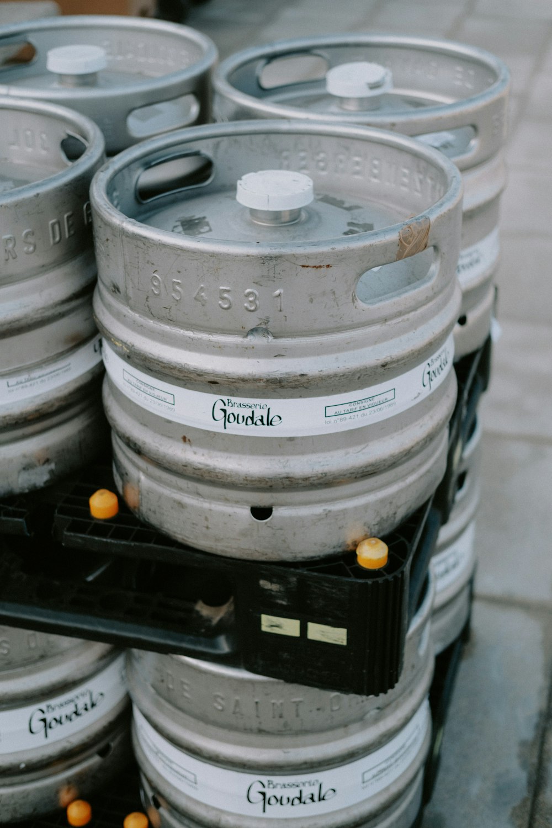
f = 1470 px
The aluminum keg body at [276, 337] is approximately thirty-eight centimetres in width.
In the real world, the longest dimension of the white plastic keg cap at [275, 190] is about eight centimetres.
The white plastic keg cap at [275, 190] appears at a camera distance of one hundred sixty-one centimetres.
